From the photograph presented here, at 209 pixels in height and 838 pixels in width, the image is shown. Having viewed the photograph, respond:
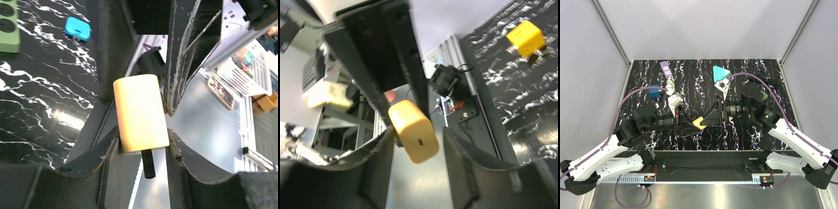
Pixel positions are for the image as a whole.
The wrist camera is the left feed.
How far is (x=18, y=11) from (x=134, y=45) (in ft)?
1.595

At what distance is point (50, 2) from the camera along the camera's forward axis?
589 mm

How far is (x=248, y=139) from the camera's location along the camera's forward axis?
79.5 cm

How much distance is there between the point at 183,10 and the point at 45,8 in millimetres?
574

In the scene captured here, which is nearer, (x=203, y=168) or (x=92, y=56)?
(x=203, y=168)

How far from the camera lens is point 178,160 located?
8.6 centimetres

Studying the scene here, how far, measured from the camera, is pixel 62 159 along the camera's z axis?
428 millimetres

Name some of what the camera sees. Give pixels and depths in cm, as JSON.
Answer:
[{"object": "plug", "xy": [139, 112], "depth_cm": 11.2}, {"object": "green power strip", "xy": [4, 16], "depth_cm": 46.9}]

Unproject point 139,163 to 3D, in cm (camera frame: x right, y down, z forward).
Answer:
(0.0, 14.1, 50.8)

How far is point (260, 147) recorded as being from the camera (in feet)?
7.280

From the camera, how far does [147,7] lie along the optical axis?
0.162 metres

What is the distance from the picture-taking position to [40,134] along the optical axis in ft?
1.404

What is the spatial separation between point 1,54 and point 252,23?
0.533 meters

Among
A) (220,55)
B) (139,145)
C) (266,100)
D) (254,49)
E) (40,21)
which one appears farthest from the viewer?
(266,100)

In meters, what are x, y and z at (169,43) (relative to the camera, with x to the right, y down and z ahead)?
(0.017, -0.035, 0.119)

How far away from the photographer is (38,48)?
0.508 metres

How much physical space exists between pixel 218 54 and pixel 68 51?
558mm

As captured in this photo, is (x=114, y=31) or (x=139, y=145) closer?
(x=139, y=145)
